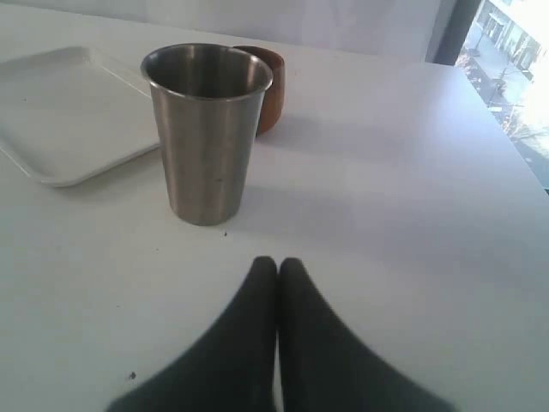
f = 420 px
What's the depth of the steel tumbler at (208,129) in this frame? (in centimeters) Around 26.6 centimetres.
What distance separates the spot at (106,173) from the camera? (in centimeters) I'd estimate 39.1 centimetres.
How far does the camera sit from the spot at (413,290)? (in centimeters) Estimated at 31.8 centimetres.
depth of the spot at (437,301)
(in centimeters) Approximately 31.1 centimetres.
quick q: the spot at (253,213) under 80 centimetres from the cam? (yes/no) Yes.
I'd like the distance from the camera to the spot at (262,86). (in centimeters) It's 30.2 centimetres away.
